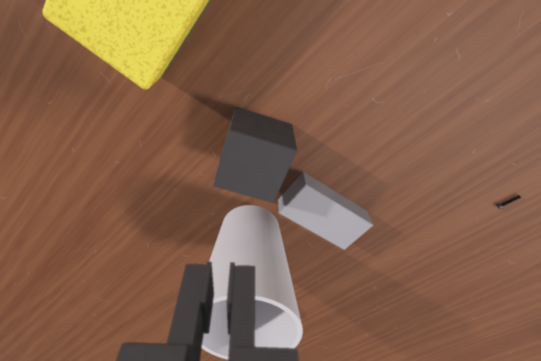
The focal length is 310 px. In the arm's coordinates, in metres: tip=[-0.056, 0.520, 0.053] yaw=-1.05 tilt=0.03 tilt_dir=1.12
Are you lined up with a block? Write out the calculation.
Block: pixel (255, 155)
Going straight down, the gripper lands at: (239, 156)
Offset right in the image ≈ 0.010 m
Offset up in the image ≈ 0.002 m
Image right, in the arm's axes = (cos(yaw), sin(yaw)) = (cos(-1.05), sin(-1.05)) = (0.498, -0.867)
Image up, in the arm's axes = (-sin(yaw), cos(yaw)) = (0.867, 0.498)
Move = offset right × image right + offset up × image up = 0.010 × (0.498, -0.867) + 0.002 × (0.867, 0.498) = (0.007, -0.008) m
New position = tip + move = (-0.056, 0.520) + (0.007, -0.008) = (-0.049, 0.512) m
Distance to move = √(0.007² + (-0.008)²) = 0.011 m
Lined up (within 0.02 m)? 0.011 < 0.02, so yes
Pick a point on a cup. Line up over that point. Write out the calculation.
Cup: pixel (264, 251)
Going straight down, the gripper lands at: (239, 156)
Offset right in the image ≈ 0.018 m
Offset up in the image ≈ -0.065 m
Image right, in the arm's axes = (cos(yaw), sin(yaw)) = (cos(-1.05), sin(-1.05)) = (0.498, -0.867)
Image up, in the arm's axes = (-sin(yaw), cos(yaw)) = (0.867, 0.498)
Move = offset right × image right + offset up × image up = 0.018 × (0.498, -0.867) + (-0.065) × (0.867, 0.498) = (-0.047, -0.048) m
New position = tip + move = (-0.056, 0.520) + (-0.047, -0.048) = (-0.103, 0.472) m
Distance to move = √((-0.047)² + (-0.048)²) = 0.067 m
Lined up already (within 0.02 m)? 0.067 ≥ 0.02, so no
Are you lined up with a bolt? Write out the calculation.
Bolt: pixel (507, 201)
Going straight down, the gripper lands at: (239, 156)
Offset right in the image ≈ 0.212 m
Offset up in the image ≈ -0.055 m
Image right, in the arm's axes = (cos(yaw), sin(yaw)) = (cos(-1.05), sin(-1.05)) = (0.498, -0.867)
Image up, in the arm's axes = (-sin(yaw), cos(yaw)) = (0.867, 0.498)
Move = offset right × image right + offset up × image up = 0.212 × (0.498, -0.867) + (-0.055) × (0.867, 0.498) = (0.058, -0.211) m
New position = tip + move = (-0.056, 0.520) + (0.058, -0.211) = (0.002, 0.309) m
Distance to move = √(0.058² + (-0.211)²) = 0.219 m
Lined up (within 0.02 m)? 0.219 ≥ 0.02, so no
